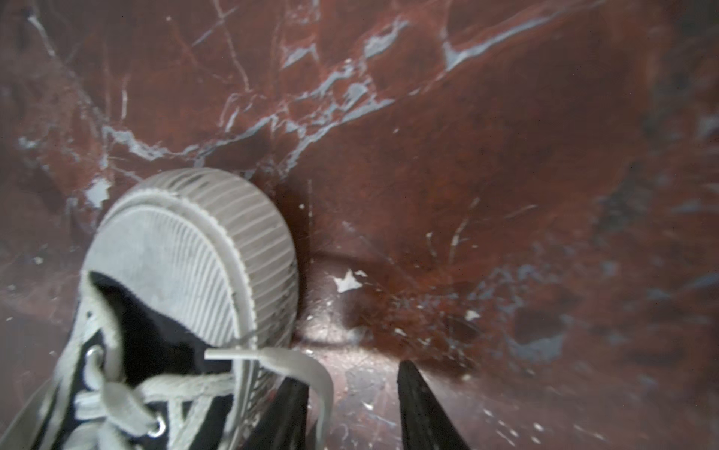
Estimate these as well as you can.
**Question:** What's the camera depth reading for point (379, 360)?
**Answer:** Around 0.113m

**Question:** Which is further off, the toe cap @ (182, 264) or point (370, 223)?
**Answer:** Point (370, 223)

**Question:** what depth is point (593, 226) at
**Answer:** Around 0.086m

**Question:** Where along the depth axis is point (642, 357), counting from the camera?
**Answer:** Around 0.087m

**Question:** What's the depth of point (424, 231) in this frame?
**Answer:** Around 0.101m

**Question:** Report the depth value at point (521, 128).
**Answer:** Around 0.089m

